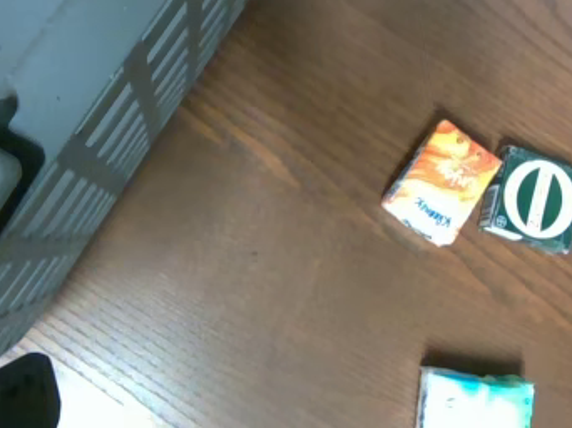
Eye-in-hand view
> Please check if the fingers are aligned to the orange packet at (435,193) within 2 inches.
Nope
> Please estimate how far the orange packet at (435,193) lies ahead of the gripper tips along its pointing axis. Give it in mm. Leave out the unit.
262
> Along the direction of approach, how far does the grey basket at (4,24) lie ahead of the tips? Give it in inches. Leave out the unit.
12.0
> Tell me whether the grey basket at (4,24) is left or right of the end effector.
left
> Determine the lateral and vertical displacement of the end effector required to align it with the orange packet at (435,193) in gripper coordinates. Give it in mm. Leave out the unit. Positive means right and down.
82, 89
